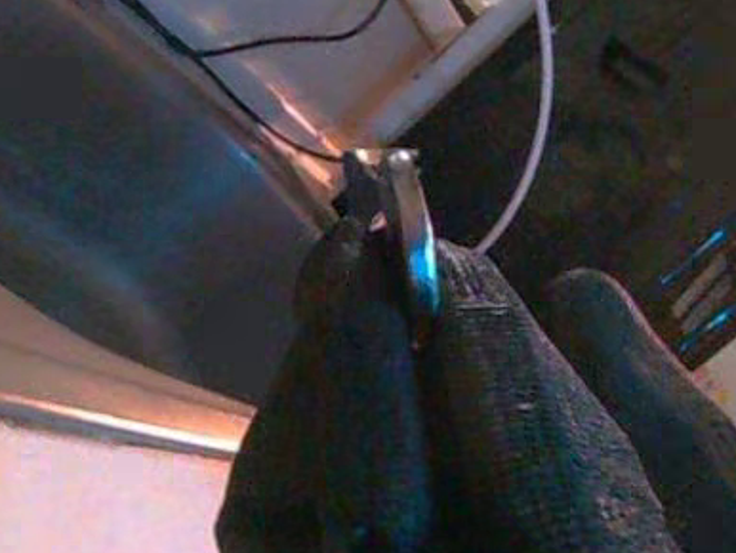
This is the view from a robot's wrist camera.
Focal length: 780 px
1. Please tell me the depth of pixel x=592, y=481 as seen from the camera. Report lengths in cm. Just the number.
6.2
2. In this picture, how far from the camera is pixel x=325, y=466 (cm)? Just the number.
6.3
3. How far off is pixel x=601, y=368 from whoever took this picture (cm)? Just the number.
16.9
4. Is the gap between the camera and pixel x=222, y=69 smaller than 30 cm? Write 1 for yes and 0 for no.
0
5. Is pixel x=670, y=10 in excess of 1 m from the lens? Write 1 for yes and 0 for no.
0
